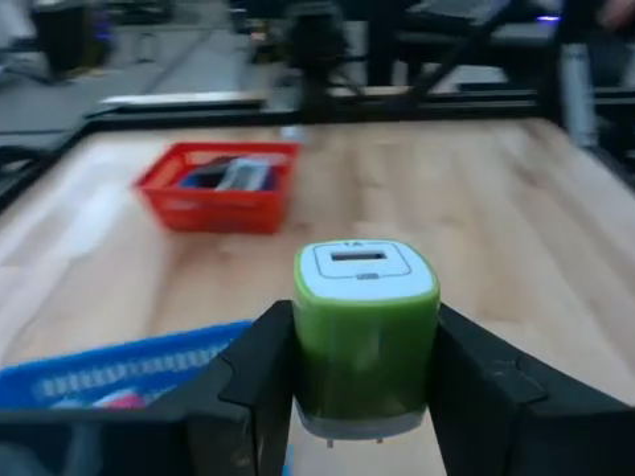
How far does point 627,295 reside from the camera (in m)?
0.348

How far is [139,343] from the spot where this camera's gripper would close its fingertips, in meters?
0.201

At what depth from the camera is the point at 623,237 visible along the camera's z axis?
410 millimetres

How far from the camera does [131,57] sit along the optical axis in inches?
160.04

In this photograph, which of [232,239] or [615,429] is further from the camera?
[232,239]

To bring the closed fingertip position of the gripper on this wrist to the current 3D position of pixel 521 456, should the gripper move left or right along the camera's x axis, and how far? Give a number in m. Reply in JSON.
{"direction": "right", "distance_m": 0.018}

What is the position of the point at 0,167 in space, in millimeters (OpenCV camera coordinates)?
(-413, -93, 554)

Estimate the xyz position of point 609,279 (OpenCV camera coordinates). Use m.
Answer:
(0.252, 0.036, 0.365)

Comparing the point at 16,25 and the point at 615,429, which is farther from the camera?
the point at 16,25

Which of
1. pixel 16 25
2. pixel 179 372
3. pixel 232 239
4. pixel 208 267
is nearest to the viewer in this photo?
pixel 179 372

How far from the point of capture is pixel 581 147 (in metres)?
0.575

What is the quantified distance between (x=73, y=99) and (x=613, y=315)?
150.20 inches

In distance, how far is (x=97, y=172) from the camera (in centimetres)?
56.3

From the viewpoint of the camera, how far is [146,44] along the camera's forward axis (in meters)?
4.463

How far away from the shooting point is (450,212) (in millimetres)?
458

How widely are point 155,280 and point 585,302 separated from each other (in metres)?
0.367

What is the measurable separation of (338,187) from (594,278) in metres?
0.275

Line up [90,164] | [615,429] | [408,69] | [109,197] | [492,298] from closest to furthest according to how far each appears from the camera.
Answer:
[615,429] → [492,298] → [109,197] → [90,164] → [408,69]

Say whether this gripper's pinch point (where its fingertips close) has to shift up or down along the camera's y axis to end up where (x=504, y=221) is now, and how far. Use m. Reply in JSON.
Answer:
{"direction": "up", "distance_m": 0.037}

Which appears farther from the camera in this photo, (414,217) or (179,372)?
(414,217)

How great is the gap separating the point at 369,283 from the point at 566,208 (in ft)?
1.491

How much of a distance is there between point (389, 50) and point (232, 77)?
2948 millimetres

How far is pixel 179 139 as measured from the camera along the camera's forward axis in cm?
63.8

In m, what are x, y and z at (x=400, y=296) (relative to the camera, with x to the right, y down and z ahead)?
(0.016, 0.011, 0.081)

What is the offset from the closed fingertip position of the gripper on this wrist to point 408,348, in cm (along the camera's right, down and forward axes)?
(0.7, 0.2, -2.6)

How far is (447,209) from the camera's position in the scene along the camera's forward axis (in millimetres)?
463

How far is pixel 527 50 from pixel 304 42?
48.2 cm
